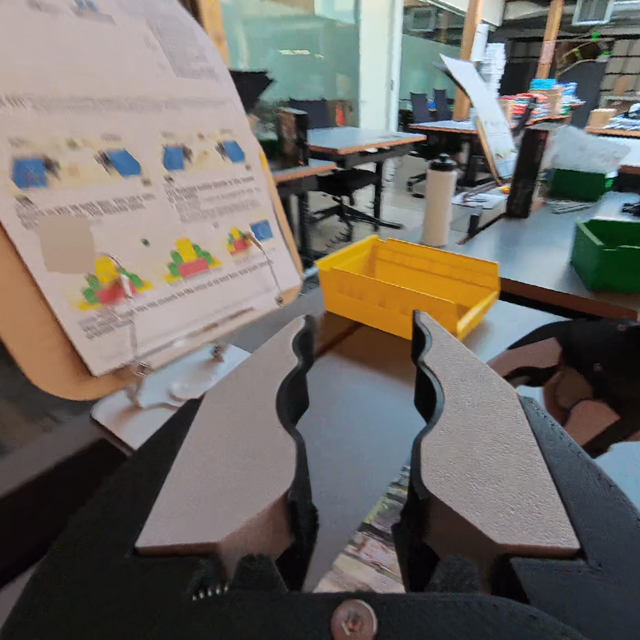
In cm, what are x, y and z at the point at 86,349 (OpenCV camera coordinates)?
(-21.3, 3.0, 39.0)

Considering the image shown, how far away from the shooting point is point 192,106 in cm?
47.8

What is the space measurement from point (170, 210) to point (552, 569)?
472 millimetres

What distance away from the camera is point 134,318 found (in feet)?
1.38

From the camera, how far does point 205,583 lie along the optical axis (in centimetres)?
6.1

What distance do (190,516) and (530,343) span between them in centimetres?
31.3

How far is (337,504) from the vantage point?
409 mm

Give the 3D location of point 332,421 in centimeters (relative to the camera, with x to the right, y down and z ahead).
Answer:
(1.9, 13.9, 52.4)

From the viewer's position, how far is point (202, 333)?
0.46 meters

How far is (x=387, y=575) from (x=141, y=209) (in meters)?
0.43

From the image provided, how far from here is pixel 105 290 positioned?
40.9 centimetres

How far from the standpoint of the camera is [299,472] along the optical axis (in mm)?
74

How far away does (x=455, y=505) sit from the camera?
64 millimetres

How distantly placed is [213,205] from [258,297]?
11.8 cm

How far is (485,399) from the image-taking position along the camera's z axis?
8.8 centimetres

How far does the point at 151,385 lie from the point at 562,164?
1.62 metres

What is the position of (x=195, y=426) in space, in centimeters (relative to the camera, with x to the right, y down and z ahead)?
(-2.7, 2.4, 8.8)
